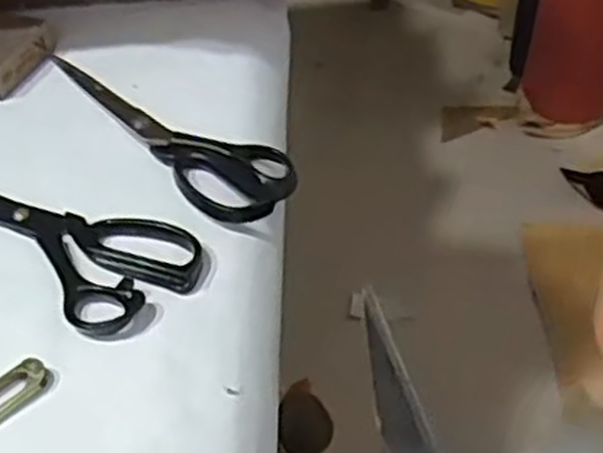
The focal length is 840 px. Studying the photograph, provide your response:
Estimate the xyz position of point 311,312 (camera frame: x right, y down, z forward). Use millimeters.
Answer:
(16, 137, 1337)

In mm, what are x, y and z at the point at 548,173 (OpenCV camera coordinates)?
(441, -95, 1527)

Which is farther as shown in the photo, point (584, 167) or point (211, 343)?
point (584, 167)

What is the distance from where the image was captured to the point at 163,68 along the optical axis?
1.974ft

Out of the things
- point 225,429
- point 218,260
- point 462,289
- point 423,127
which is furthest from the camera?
point 423,127

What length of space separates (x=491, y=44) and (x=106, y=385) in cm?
158.6

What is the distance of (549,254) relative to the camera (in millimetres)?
1380

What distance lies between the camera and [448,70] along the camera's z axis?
1804 mm

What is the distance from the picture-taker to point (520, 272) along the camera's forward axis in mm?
1388

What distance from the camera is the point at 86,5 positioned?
2.208 ft

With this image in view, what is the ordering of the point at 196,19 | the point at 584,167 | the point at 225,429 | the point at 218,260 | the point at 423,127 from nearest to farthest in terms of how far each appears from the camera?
the point at 225,429, the point at 218,260, the point at 196,19, the point at 584,167, the point at 423,127

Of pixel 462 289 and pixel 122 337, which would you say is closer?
pixel 122 337

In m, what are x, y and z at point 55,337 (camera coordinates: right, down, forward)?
(-0.128, 0.058, 0.436)

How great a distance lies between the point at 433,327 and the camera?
1301mm

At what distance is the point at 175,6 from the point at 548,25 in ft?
4.206

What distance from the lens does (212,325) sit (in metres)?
0.444

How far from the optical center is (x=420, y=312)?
52.19 inches

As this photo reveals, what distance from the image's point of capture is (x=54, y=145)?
549mm

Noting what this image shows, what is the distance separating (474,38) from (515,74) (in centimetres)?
14.1

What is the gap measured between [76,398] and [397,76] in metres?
1.459

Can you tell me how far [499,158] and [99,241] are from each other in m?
1.192

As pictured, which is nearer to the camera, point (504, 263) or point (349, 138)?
point (504, 263)

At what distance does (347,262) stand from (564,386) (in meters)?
0.381
